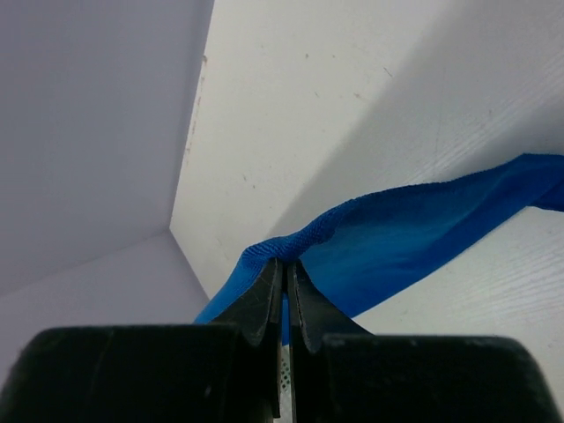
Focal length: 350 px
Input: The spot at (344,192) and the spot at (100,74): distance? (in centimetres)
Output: roughly 39.2 cm
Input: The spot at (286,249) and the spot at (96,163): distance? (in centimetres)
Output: roughly 64.6 cm
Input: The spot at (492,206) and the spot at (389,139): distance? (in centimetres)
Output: roughly 11.6 cm
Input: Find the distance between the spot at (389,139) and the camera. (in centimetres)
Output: roughly 34.0 cm
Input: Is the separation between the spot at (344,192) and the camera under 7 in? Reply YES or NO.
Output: NO
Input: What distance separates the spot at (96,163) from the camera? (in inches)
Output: roughly 25.8 in
